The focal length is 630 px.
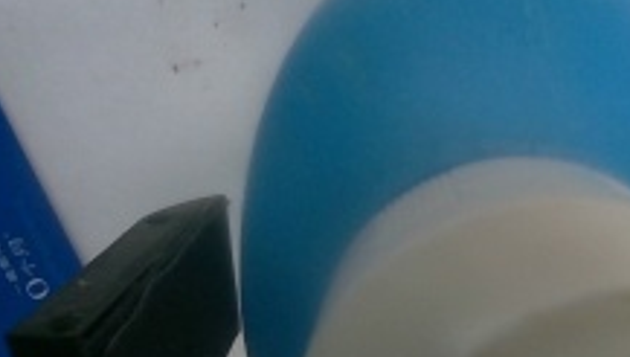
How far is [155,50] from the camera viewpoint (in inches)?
8.90

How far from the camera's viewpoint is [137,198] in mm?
239

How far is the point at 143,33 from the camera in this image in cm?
22.5

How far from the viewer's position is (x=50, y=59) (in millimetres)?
231

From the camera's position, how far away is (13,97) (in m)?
0.23

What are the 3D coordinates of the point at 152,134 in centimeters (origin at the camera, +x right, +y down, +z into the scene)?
(-5.5, -1.5, 23.3)

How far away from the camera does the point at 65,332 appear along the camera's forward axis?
6.9cm

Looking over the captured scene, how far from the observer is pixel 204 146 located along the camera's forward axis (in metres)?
0.23

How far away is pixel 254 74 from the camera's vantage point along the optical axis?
0.735 ft

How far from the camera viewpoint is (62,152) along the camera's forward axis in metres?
0.24
